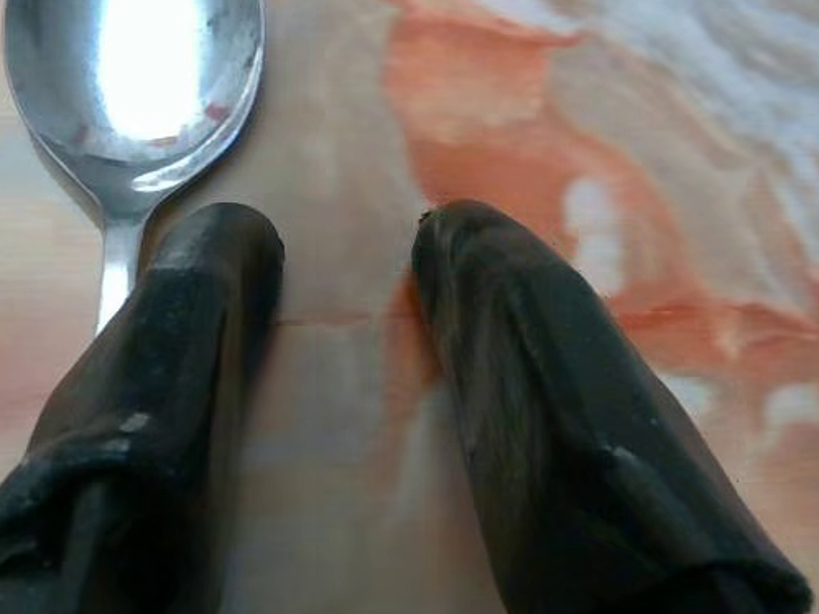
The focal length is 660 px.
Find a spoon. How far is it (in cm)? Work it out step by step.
Location: (135, 9)
Edges: (23, 117), (245, 117)
Size in pixels = 245 − 23 = 222 px
Real size ≈ 3.6 cm
Distance = focal length × real size ÷ size in pixels = 660 × 3.6 ÷ 222 = 10.7 cm
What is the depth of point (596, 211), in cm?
12.7
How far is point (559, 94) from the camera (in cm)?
13.9
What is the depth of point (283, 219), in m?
0.113
